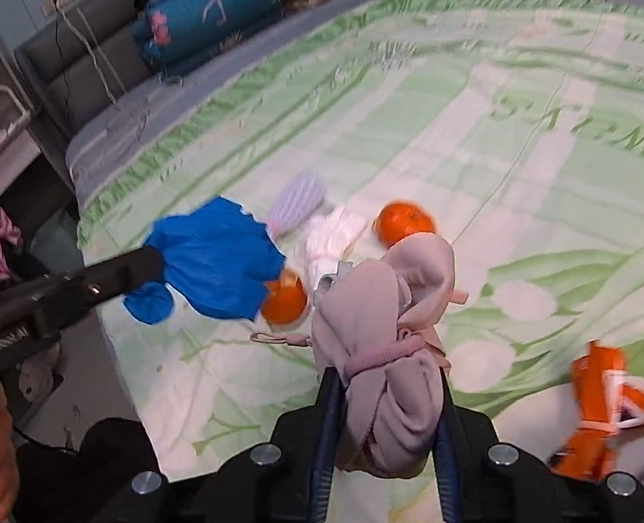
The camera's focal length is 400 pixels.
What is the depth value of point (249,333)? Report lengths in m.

I'd estimate 0.372 metres.

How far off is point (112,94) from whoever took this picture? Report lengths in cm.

Roughly 165.4 centimetres.

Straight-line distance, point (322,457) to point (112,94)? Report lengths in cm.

I'd say 208.8 centimetres.

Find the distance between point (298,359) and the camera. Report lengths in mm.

Somewhere near 331 millimetres.

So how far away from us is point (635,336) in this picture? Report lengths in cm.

Its depth is about 22.0 centimetres.

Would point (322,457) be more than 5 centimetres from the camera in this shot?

Yep

